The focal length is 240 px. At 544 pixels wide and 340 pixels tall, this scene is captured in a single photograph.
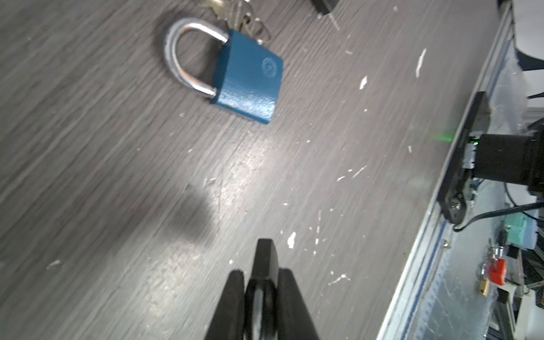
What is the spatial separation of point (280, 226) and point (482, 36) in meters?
0.462

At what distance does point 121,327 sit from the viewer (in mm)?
114

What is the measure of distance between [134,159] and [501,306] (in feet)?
2.941

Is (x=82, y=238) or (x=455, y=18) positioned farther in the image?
(x=455, y=18)

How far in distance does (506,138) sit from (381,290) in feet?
0.857

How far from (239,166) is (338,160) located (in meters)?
0.094

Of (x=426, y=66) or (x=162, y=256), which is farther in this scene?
(x=426, y=66)

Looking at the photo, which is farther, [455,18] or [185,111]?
[455,18]

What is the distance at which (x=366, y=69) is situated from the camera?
20.7 centimetres

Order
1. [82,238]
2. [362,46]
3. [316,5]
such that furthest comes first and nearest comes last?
[362,46]
[316,5]
[82,238]

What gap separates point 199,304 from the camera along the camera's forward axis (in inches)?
5.46

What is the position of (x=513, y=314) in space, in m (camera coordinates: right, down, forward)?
(0.646, 0.361, 0.712)

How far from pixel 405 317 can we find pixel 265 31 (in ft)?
1.167

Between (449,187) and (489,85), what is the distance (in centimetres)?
23.4

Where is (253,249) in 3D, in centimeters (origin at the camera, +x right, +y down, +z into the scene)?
(-1.2, 4.7, 15.7)

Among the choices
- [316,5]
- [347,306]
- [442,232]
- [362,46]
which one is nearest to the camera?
[316,5]

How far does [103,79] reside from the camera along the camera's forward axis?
9.3 centimetres

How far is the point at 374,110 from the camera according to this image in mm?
222

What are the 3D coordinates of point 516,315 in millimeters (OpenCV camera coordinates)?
(714, 396, 779)

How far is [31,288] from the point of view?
9.1 cm

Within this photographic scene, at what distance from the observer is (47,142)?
86 millimetres

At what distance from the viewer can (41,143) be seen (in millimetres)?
85

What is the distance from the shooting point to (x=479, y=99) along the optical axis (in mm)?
390
